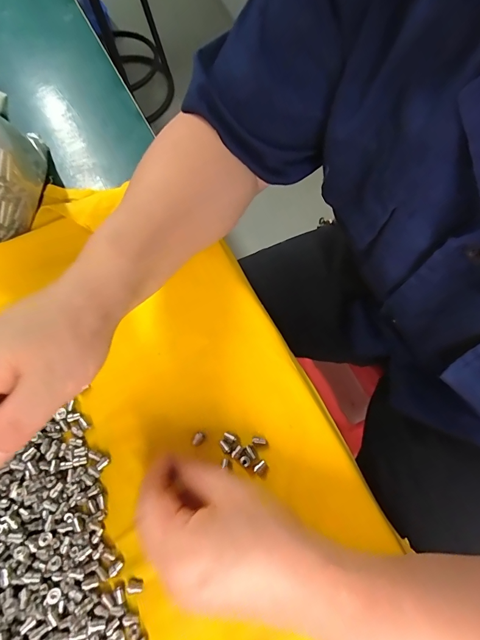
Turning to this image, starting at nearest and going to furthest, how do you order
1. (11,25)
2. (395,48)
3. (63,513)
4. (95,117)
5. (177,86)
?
(395,48), (63,513), (95,117), (11,25), (177,86)

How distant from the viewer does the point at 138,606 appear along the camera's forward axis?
23.5 cm

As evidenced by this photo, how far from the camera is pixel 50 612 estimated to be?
223mm

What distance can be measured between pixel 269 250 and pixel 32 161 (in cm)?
31.6

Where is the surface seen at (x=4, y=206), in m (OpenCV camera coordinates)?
(-0.190, -0.092, 0.284)

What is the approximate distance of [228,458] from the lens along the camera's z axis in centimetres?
25.8

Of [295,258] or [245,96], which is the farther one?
[295,258]

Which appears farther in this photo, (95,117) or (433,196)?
(95,117)

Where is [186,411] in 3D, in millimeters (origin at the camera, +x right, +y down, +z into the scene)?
(-41, 70, 269)

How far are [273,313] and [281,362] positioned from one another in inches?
7.84

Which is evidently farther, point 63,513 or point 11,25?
point 11,25

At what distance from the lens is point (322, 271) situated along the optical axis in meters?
0.48

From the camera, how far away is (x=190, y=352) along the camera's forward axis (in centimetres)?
27.4

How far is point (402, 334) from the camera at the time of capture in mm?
298

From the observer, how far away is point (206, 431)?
0.874 feet

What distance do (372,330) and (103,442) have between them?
1.009ft

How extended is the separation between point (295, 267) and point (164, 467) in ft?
1.11

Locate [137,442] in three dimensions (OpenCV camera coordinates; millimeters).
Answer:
(-77, 93, 266)

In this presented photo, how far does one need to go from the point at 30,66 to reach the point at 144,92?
3.335 ft

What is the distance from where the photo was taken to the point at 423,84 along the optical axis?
18.6cm

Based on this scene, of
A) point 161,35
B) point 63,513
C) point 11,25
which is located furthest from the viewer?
point 161,35

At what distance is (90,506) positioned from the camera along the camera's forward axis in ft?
0.83

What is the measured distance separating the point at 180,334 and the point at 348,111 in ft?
0.63
